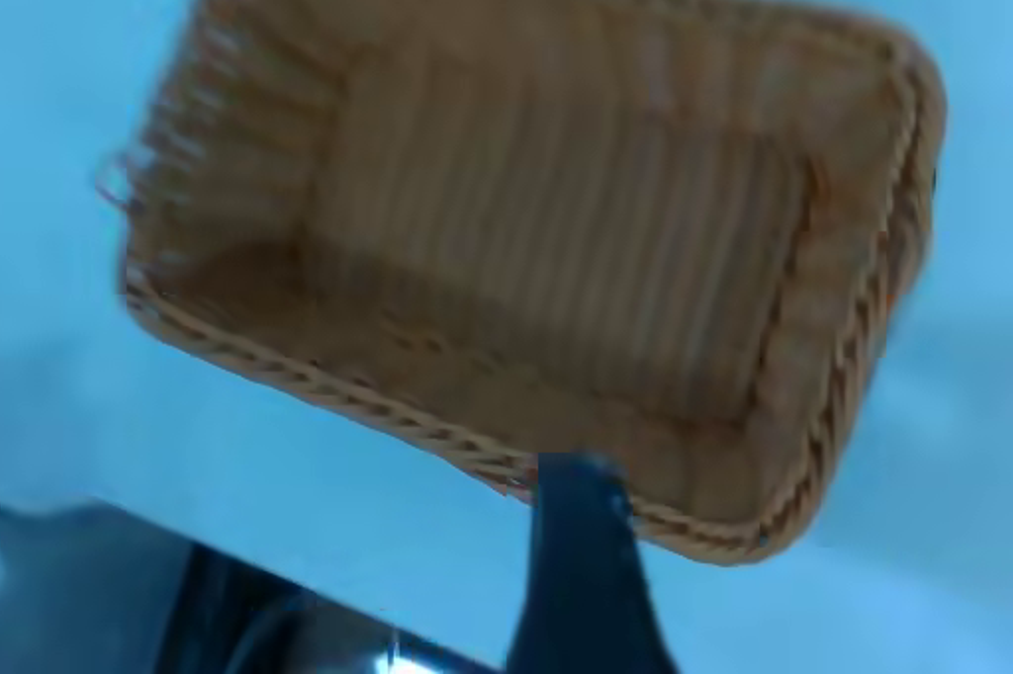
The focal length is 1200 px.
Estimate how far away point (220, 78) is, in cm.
54.8
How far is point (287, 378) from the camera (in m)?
0.49
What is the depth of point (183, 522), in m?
0.66
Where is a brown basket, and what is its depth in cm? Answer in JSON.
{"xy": [541, 242], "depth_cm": 58.6}
